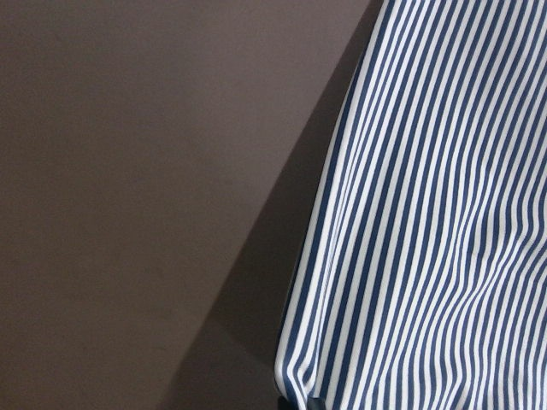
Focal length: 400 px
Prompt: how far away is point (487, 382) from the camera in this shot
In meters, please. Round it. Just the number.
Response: 0.22

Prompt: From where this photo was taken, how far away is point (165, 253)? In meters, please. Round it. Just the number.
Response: 0.20

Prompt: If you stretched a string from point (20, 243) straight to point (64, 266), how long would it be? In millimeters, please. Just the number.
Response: 23

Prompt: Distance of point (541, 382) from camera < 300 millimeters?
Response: yes

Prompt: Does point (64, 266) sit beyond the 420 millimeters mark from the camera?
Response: no

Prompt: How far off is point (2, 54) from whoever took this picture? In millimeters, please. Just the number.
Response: 194

